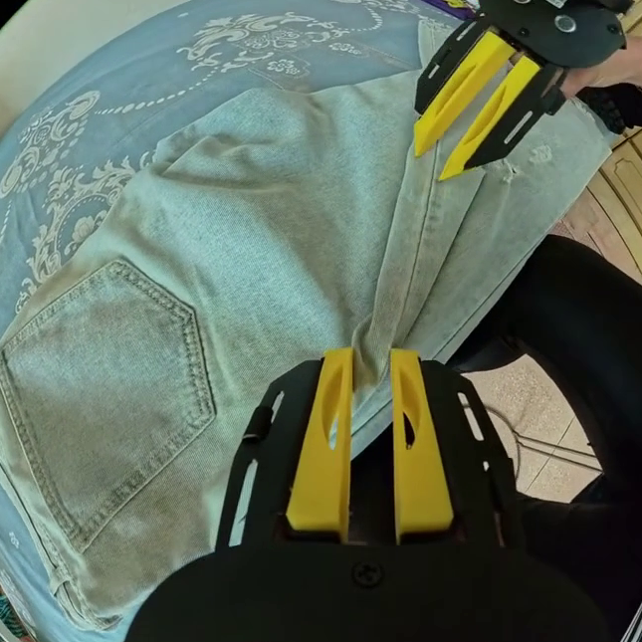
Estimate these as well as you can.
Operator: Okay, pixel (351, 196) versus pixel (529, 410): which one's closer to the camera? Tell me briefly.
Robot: The nearer one is pixel (351, 196).
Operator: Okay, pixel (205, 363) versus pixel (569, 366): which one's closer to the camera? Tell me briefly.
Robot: The nearer one is pixel (205, 363).
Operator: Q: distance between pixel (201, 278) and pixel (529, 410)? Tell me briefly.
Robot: Just about 36.2 inches.
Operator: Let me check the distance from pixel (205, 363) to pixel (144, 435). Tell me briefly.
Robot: Approximately 2.7 inches.
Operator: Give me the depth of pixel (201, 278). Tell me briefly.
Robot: It's roughly 7.5 inches from the lens.
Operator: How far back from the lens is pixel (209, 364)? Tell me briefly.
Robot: Close to 7.0 inches.
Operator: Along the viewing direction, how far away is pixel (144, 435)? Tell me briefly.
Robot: Somewhere near 6.4 inches.
